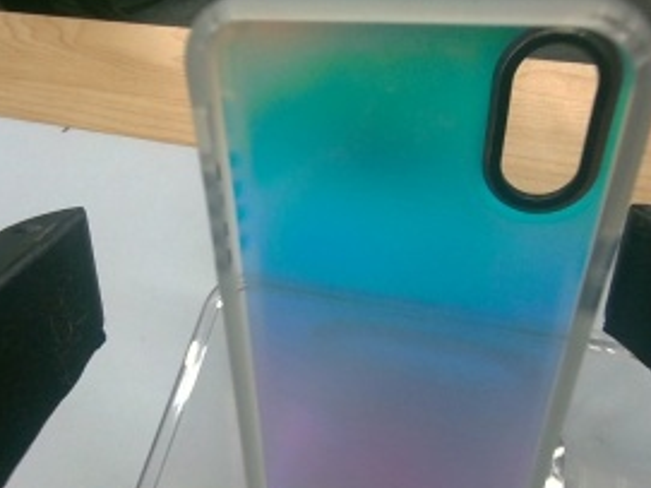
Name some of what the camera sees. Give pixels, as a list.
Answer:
- translucent phone case (397, 246)

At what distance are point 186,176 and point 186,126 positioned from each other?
2.34 inches

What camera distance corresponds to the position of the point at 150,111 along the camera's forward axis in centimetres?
29.3

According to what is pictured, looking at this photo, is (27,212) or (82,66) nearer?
(27,212)

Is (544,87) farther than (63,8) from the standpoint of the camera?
No

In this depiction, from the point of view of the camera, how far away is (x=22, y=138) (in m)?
0.27

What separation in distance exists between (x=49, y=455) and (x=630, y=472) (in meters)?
0.19

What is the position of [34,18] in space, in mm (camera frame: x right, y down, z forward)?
(-202, -157, 354)

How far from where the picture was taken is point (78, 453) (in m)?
0.18

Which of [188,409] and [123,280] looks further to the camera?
[123,280]

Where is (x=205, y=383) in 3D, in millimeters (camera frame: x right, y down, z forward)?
(-43, 50, 188)

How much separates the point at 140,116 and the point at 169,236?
0.346 feet

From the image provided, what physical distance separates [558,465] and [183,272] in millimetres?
149

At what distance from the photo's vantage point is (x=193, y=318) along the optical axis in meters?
0.20

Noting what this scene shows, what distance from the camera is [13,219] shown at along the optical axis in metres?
0.24

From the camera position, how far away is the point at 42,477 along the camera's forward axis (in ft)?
0.59

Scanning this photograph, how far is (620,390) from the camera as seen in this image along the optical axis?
167 millimetres

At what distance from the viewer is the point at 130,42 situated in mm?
325
